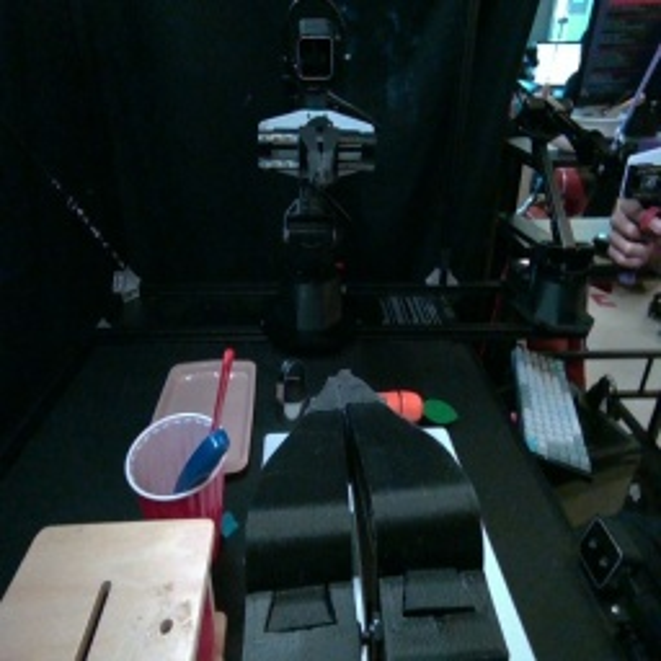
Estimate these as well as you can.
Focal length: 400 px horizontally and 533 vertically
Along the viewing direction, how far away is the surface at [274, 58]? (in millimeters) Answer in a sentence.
That's 823mm.
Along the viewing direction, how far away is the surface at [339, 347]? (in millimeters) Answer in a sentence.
That's 716mm.
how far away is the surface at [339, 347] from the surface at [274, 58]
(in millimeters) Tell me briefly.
About 479mm apart.
